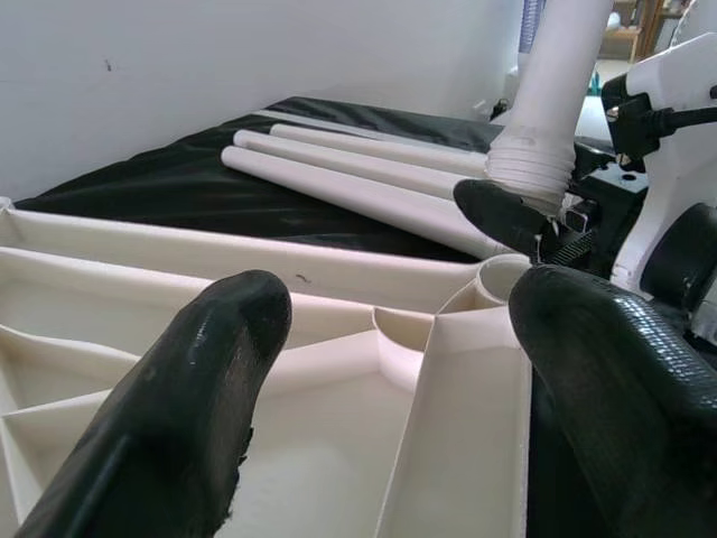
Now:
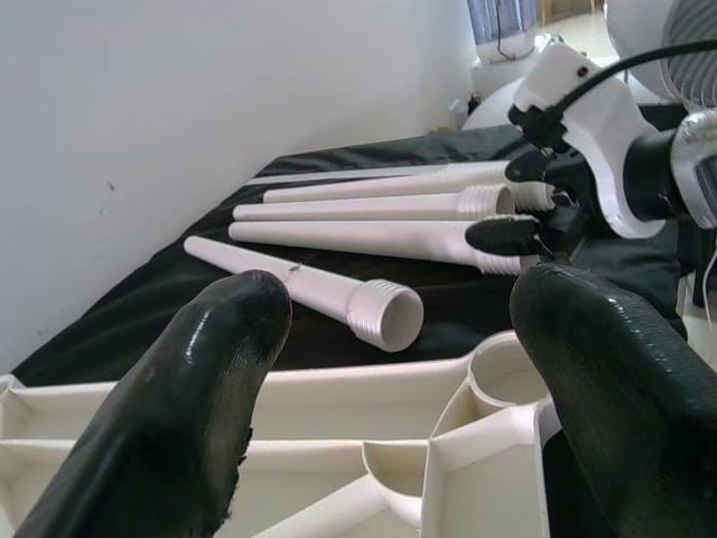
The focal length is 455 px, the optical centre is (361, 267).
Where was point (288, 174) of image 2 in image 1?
[301, 115]
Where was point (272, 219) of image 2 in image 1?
[274, 153]
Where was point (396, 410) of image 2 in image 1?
[364, 378]
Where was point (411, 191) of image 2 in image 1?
[428, 165]
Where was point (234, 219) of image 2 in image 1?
[233, 142]
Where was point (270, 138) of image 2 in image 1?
[291, 74]
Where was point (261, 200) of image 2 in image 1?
[268, 131]
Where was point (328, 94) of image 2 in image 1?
[363, 50]
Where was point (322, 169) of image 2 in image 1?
[338, 121]
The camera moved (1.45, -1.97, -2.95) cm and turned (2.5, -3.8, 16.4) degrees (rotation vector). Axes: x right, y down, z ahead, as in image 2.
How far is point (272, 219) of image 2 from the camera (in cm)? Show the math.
Same point in image 1: (274, 153)
Lens distortion: small
Corrected for the turn = (274, 153) rotated by (-2.5, 3.8, -16.4) degrees = (280, 199)
Disparity in y = 199 - 219 = -20 px
Pixels from centre = 199 - 267 = -68 px
Depth = (focal length * move down - pixels from centre * move ahead) / disparity = (455 * (-1.97) - (-68) * (-2.95)) / (-20) = (-896.35 - 200.6) / (-20) = -1096.95 / (-20) = 54.8 cm
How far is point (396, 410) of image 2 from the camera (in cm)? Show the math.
Same point in image 1: (364, 378)
Lens distortion: small
Corrected for the turn = (364, 378) rotated by (-2.5, 3.8, -16.4) degrees = (429, 390)
Disparity in x = 429 - 396 = 33 px
Pixels from centre = 429 - 361 = 68 px
Depth = (focal length * move right - pixels from centre * move ahead) / disparity = (455 * 1.45 - 68 * (-2.95)) / 33 = (659.75 - (-200.6)) / 33 = 860.35 / 33 = 26.1 cm
